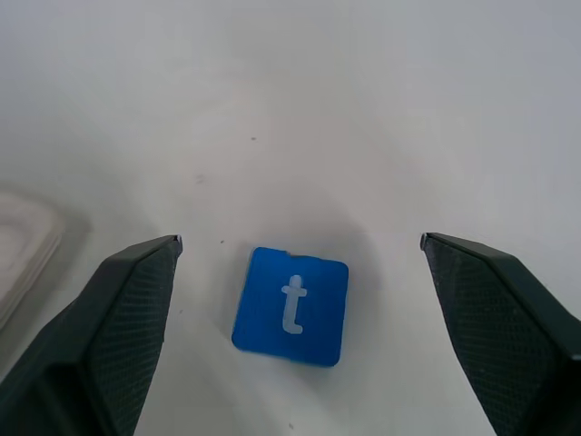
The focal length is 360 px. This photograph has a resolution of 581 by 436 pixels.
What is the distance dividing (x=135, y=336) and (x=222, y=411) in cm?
5.1

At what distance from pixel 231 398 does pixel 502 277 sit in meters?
0.083

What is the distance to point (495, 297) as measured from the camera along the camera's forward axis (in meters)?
0.069

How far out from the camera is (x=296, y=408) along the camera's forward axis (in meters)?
0.109

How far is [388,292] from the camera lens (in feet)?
0.400

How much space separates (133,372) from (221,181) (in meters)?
0.087

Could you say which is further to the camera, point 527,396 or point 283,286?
point 283,286

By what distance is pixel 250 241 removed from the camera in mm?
133

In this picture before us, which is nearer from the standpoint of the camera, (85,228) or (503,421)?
(503,421)

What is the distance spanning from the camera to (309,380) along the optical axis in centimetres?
11.3

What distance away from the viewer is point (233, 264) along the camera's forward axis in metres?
0.128

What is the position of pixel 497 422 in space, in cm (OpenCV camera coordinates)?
(4.1, 4.0, 6.9)

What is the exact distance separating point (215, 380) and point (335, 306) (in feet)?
0.143

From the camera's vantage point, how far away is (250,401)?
0.109 m

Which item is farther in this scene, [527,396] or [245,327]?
[245,327]

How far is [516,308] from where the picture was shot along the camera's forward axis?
2.50 inches

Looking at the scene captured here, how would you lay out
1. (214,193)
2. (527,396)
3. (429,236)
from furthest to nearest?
(214,193)
(429,236)
(527,396)

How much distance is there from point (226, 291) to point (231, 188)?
4.2cm

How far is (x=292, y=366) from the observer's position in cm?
11.4

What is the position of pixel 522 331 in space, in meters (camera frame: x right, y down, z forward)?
(0.042, 0.020, 0.062)

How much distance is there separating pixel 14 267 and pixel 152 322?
7.1cm

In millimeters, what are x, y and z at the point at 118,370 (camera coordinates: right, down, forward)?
(-30, 27, 63)

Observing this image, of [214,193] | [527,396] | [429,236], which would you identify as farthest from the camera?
[214,193]
